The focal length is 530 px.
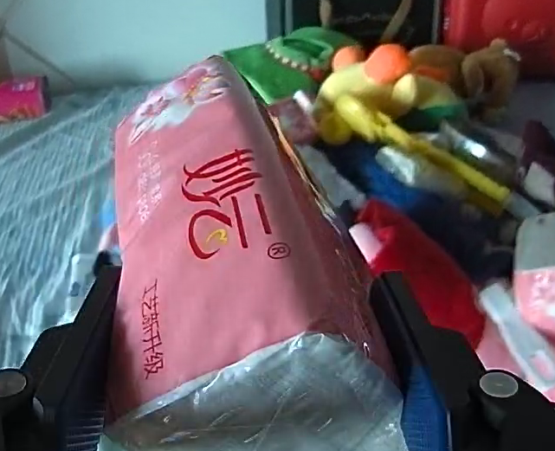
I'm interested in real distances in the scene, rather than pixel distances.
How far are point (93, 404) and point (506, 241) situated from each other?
0.37 metres

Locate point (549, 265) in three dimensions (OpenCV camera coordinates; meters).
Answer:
(0.157, 0.028, 0.282)

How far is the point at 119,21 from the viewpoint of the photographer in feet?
2.64

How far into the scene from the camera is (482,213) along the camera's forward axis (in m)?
0.41

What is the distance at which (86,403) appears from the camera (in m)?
0.09

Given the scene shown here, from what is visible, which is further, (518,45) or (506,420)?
(518,45)

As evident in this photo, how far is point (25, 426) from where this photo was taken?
73 mm

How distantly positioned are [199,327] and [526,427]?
2.21 inches

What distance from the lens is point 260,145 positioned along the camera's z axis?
0.396 feet

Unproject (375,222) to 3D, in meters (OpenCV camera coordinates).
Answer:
(0.063, -0.001, 0.341)

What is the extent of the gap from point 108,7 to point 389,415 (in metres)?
0.84

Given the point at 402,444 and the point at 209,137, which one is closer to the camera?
the point at 402,444

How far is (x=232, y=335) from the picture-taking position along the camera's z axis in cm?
8.7

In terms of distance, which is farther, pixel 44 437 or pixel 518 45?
pixel 518 45

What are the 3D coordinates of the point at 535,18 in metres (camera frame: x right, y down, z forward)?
(0.419, -0.315, 0.737)

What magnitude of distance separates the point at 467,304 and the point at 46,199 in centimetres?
49.6

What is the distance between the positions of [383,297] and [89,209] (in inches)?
21.05

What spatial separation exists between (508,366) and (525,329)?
4.6 cm

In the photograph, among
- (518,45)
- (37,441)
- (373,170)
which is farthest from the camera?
(518,45)

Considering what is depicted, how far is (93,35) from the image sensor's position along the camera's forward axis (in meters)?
0.81

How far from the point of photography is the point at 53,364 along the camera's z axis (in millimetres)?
84

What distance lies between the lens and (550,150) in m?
0.39

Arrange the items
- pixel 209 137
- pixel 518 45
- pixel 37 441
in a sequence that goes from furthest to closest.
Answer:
1. pixel 518 45
2. pixel 209 137
3. pixel 37 441
